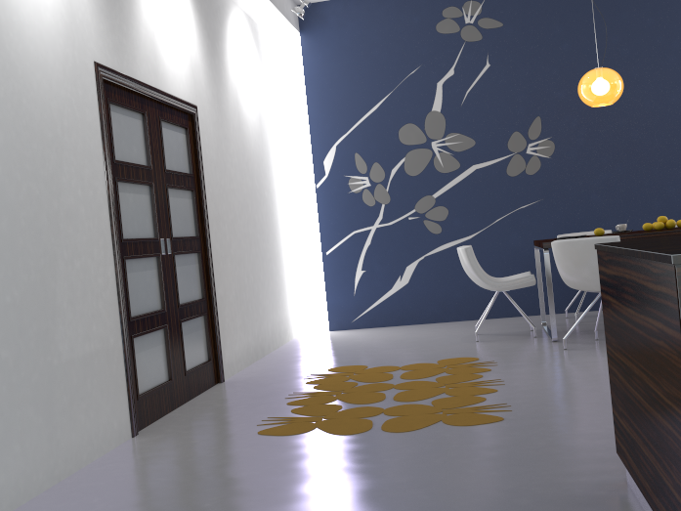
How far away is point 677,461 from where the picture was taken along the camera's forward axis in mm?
2142

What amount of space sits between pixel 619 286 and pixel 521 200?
248 inches

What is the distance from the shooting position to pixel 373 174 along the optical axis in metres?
9.16

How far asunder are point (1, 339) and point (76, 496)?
731 millimetres

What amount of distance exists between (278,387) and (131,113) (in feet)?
6.84

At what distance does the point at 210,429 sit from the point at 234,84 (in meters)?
3.75

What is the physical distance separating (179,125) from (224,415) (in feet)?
6.96

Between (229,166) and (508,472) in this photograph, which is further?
(229,166)

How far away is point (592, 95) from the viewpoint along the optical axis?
720 cm

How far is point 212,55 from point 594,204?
4189 millimetres

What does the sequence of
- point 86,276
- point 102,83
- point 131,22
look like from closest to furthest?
1. point 86,276
2. point 102,83
3. point 131,22

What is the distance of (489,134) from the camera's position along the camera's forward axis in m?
8.97

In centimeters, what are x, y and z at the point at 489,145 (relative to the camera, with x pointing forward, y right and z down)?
(897, 152, -113)

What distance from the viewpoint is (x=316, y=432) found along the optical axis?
4408 millimetres

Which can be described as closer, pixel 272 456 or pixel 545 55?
pixel 272 456

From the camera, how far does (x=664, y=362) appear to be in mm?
2176

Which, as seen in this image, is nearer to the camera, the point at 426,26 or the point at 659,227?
the point at 659,227

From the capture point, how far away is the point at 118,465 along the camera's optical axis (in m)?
4.05

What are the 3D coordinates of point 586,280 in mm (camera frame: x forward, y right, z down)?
(6314, 1753, 181)

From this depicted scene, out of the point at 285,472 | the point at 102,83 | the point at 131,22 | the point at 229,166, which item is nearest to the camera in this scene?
the point at 285,472

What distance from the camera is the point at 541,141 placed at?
350 inches

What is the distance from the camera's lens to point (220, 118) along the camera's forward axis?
698 cm

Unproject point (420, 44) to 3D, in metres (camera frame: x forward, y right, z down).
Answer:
(9.04, 0.83, -2.19)
